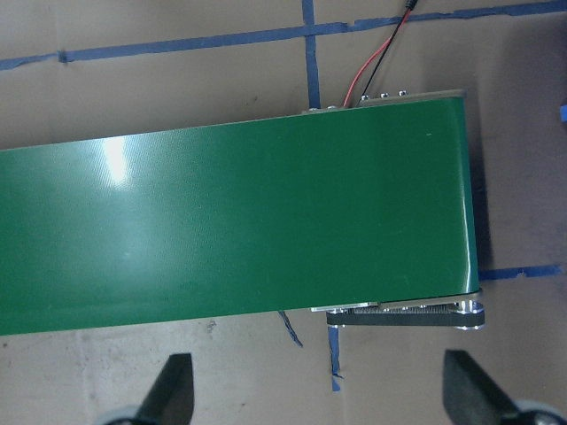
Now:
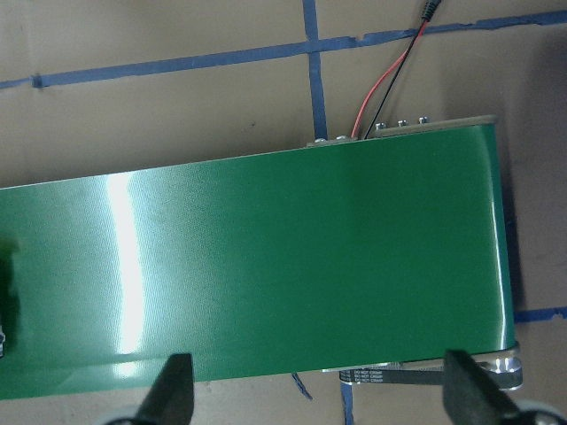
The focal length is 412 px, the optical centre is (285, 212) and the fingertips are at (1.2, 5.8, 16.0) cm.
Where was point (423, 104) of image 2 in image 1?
[407, 82]
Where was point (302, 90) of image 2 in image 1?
[299, 69]
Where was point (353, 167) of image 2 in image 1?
[342, 132]
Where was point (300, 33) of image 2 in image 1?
[298, 18]
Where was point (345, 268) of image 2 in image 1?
[332, 219]
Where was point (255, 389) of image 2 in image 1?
[252, 336]
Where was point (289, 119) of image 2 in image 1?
[287, 95]
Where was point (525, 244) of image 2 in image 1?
[494, 210]
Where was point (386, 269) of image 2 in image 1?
[368, 221]
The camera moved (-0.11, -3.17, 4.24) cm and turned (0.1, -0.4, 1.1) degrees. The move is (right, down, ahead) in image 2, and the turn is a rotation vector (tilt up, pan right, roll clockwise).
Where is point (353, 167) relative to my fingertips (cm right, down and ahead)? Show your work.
Same point in image 1: (342, 132)
Lens distortion: small
Without the rotation = (342, 132) rotated by (-0.1, 0.4, -1.1) degrees = (343, 132)
Shift in y = 132 - 167 = -35 px
Pixels from centre = 132 - 212 = -80 px
Depth = (focal length * move down - pixels from centre * move ahead) / shift = (412 * (-3.17) - (-80) * 4.24) / (-35) = (-1306.04 - (-339.2)) / (-35) = -966.84 / (-35) = 27.6 cm
Right of the camera = (x - centre x) * depth / focal length = (353 - 285) * 27.6 / 412 = 4.6 cm
Down from the camera = (y - centre y) * depth / focal length = (167 - 212) * 27.6 / 412 = -3.0 cm
Offset = (right, down, depth) - fingertips = (4.6, -3.0, 27.6) - (1.2, 5.8, 16.0) = (3.4, -8.8, 11.6) cm
Would the fingertips close on that exact spot? no
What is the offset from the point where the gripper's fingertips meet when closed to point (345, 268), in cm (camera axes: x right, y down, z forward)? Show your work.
Same point in image 1: (332, 219)
Lens distortion: small
Without the rotation = (332, 219) rotated by (-0.1, 0.4, -1.1) degrees = (335, 219)
Shift in y = 219 - 268 = -49 px
Pixels from centre = 219 - 212 = 7 px
Depth = (focal length * move down - pixels from centre * move ahead) / shift = (412 * (-3.17) - 7 * 4.24) / (-49) = (-1306.04 - 29.68) / (-49) = -1335.72 / (-49) = 27.3 cm
Right of the camera = (x - centre x) * depth / focal length = (345 - 285) * 27.3 / 412 = 4.0 cm
Down from the camera = (y - centre y) * depth / focal length = (268 - 212) * 27.3 / 412 = 3.7 cm
Offset = (right, down, depth) - fingertips = (4.0, 3.7, 27.3) - (1.2, 5.8, 16.0) = (2.8, -2.1, 11.3) cm
Would the fingertips close on that exact spot? no
